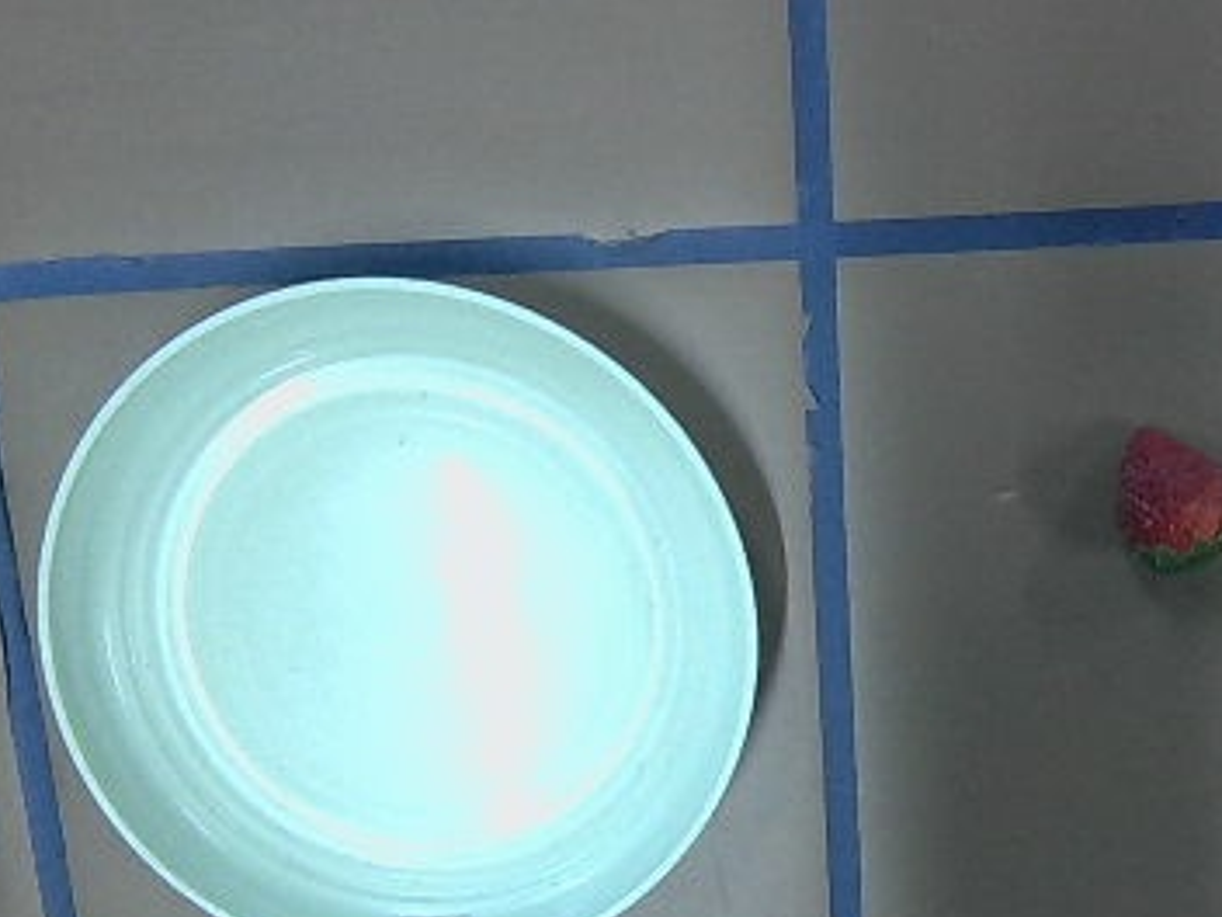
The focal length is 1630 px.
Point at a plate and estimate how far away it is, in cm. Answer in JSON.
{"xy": [394, 599], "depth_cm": 46.0}
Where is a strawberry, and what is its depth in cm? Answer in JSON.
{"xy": [1175, 491], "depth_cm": 43.1}
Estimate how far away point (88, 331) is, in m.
0.45
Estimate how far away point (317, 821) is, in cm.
47.3
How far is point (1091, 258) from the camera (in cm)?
44.3
